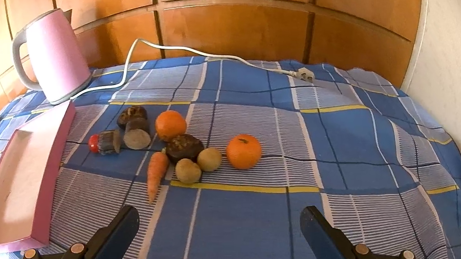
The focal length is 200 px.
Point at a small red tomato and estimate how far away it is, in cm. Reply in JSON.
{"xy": [94, 143], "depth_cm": 23.1}
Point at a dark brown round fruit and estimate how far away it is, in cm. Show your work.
Position in the image: (184, 147)
Edge pixels: (165, 150), (203, 146)
Apparent size = √((203 − 165)² + (150 − 146)²) = 38 px
True size ≈ 4.4 cm
Depth = focal length × true size / apparent size = 200 × 4.4 / 38 = 23.2 cm
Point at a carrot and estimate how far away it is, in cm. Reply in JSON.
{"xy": [156, 173], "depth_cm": 20.2}
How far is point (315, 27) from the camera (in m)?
0.382
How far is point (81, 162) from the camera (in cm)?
22.9
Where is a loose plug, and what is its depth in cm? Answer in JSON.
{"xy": [302, 75], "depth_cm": 35.4}
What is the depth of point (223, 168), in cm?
22.3
